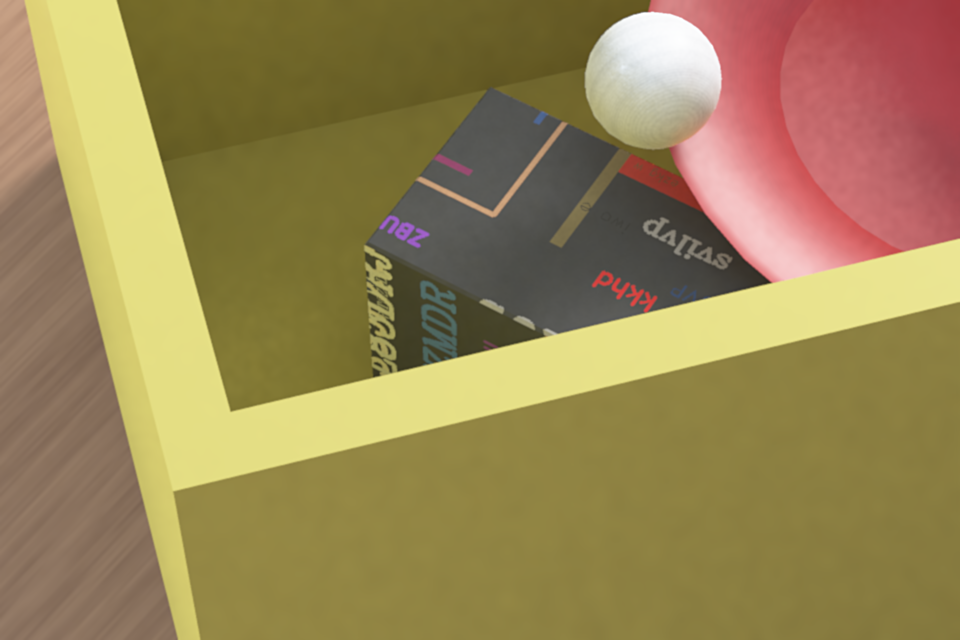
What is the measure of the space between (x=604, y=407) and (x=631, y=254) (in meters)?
0.191

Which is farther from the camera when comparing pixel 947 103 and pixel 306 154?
pixel 306 154

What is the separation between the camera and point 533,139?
0.711 meters

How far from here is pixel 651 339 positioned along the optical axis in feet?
1.648

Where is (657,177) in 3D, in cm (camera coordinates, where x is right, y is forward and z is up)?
(4.5, 70.3, 3.6)

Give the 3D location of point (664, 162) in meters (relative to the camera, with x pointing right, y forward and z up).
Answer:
(0.054, 0.802, 0.046)

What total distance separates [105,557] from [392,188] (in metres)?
0.142

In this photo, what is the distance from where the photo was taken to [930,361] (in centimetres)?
52.1

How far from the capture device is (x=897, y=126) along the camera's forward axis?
710 millimetres

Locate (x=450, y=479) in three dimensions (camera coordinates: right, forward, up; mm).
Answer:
(-5, 507, -29)

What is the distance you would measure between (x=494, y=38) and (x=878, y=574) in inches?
10.44

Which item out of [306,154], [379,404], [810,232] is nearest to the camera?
[379,404]

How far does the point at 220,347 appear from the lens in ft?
2.510

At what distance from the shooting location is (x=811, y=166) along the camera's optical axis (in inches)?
27.52

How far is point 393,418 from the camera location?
493 millimetres

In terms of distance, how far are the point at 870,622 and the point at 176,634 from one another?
0.200 metres

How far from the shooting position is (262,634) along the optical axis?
1.751ft

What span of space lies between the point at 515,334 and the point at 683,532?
0.475 ft

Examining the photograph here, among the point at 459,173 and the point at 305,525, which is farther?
the point at 459,173

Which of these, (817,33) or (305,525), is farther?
(817,33)

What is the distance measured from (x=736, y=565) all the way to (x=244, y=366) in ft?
0.759

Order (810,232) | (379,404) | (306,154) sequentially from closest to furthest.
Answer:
(379,404), (810,232), (306,154)

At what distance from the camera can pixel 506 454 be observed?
1.659ft
